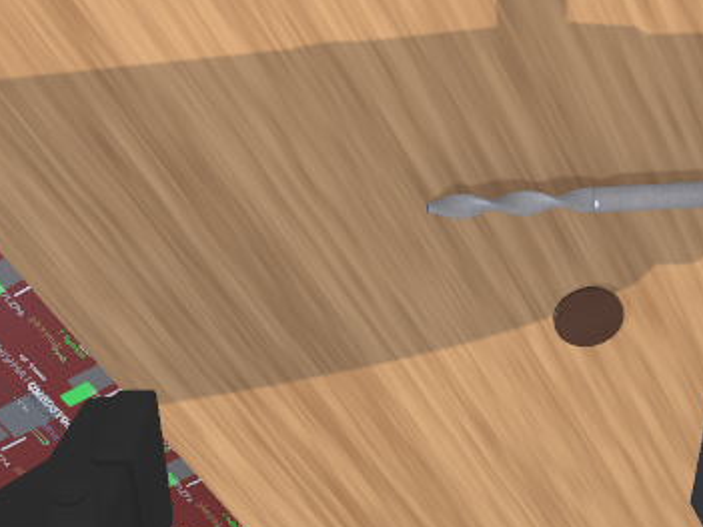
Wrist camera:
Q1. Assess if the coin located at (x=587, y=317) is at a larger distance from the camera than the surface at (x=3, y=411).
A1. nope

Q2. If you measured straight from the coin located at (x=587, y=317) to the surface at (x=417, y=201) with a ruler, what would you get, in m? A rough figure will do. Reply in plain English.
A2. Taking depth into account, the coin located at (x=587, y=317) and the surface at (x=417, y=201) are 0.08 m apart.

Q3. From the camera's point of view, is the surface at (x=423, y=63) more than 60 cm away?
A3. nope

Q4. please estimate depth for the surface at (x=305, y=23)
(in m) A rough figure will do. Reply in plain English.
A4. From the viewpoint of this photo, the surface at (x=305, y=23) is 0.26 m away.

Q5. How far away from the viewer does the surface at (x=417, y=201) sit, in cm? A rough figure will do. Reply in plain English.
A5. The surface at (x=417, y=201) sits 29 cm from the camera.

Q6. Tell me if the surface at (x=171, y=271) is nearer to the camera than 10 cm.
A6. nope

